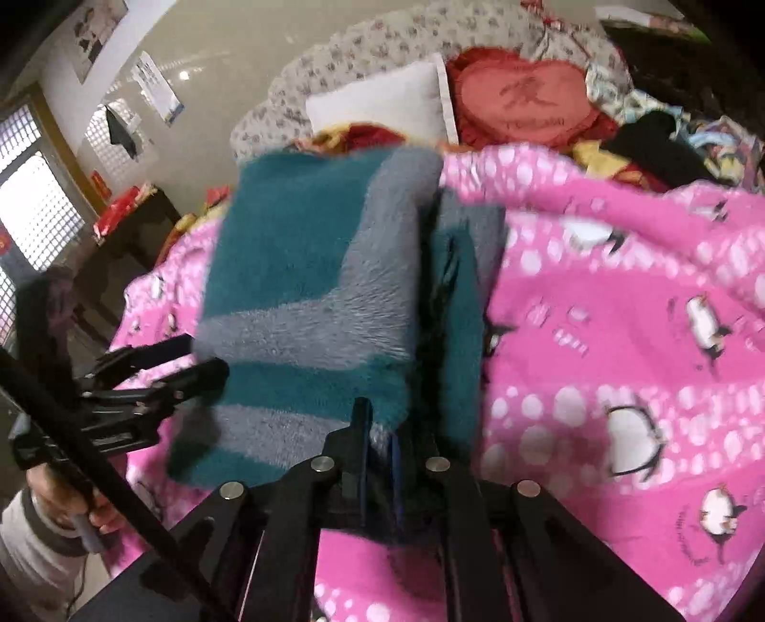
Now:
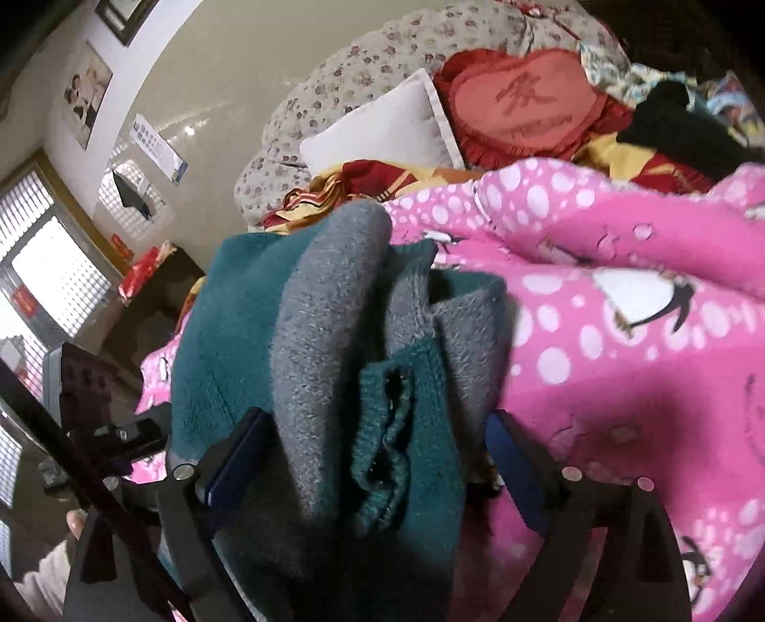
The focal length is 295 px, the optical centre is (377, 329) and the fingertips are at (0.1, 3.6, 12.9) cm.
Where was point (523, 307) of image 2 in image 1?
[512, 228]
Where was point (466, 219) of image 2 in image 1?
[461, 185]
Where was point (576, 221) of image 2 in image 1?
[551, 191]
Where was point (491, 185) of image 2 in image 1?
[489, 157]
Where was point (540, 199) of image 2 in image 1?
[526, 173]
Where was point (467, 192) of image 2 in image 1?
[465, 162]
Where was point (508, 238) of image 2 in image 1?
[496, 199]
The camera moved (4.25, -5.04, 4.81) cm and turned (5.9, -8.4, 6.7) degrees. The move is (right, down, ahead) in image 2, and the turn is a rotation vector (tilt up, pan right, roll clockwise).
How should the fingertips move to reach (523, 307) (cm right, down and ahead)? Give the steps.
Match in image 1: (512, 228)
Lens distortion: too large to triangulate
Depth by eye: about 11.1 cm
Right of the camera: about 6.1 cm
Down from the camera: about -0.9 cm
From the fingertips = (right, down, depth) - fingertips = (6.1, -0.9, 11.1) - (0.1, 3.6, 12.9) = (6.0, -4.5, -1.8) cm
Between the fingers? no
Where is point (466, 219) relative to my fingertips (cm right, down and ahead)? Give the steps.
Match in image 1: (461, 185)
Lens distortion: too large to triangulate
Depth by eye: about 29.5 cm
Right of the camera: about 9.7 cm
Down from the camera: about -12.0 cm
From the fingertips = (right, down, depth) - fingertips = (9.7, -12.0, 29.5) - (0.1, 3.6, 12.9) = (9.6, -15.6, 16.6) cm
Between the fingers? no
